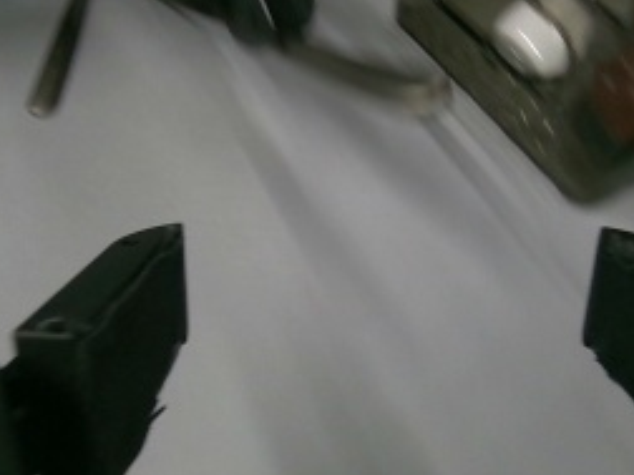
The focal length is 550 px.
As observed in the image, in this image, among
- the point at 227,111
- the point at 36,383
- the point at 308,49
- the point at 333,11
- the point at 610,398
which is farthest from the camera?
the point at 333,11

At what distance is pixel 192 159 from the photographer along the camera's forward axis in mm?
239

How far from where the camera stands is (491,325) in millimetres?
191

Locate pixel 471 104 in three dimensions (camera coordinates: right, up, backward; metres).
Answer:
(0.072, 0.062, -0.251)

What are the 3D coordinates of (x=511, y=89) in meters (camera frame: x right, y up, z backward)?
(0.081, 0.062, -0.222)

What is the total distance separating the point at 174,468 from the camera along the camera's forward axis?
6.70 inches

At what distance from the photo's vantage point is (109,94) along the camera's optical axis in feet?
0.865

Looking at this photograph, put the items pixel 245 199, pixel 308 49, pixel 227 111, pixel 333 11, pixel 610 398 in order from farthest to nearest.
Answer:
pixel 333 11 > pixel 227 111 > pixel 245 199 > pixel 308 49 > pixel 610 398

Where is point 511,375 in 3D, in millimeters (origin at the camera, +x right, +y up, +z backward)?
(65, -46, -182)

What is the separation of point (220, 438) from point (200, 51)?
192 mm

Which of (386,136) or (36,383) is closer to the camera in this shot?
(36,383)

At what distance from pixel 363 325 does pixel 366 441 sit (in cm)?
3.9

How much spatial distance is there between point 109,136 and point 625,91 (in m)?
0.208

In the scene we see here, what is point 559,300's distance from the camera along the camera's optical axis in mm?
196

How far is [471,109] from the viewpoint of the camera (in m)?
0.249

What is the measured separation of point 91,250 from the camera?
215 mm

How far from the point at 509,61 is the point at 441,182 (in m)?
0.056

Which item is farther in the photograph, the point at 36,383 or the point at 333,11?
the point at 333,11

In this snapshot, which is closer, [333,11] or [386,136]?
[386,136]

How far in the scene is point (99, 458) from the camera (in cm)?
6.6

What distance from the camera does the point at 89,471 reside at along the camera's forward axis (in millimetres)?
66

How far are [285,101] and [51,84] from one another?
0.380 feet

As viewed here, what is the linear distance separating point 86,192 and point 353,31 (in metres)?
0.156
